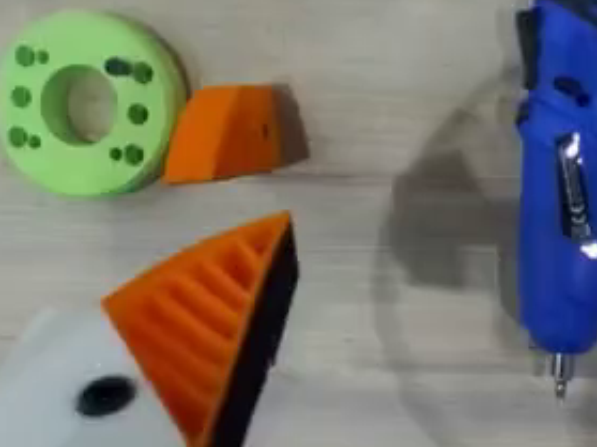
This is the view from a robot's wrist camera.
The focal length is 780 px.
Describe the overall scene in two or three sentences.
A pale, wood-like surface holds a green ring with small holes, a small orange angular piece beside it, and a blue powered screwdriver with a metal tip. A white gripper part with a ribbed orange finger reaches in from the lower left. Soft shadows fall across the surface.
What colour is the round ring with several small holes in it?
Light green
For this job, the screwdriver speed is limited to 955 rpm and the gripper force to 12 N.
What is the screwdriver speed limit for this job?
955 rpm
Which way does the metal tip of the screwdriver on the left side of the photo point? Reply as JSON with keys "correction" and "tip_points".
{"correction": "the screwdriver is on the right side of the photo, not the left", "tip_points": "toward the bottom of the photo"}
Guess how far the spot at pixel (x=424, y=112) is from the lens. (in inches)
14.4 inches
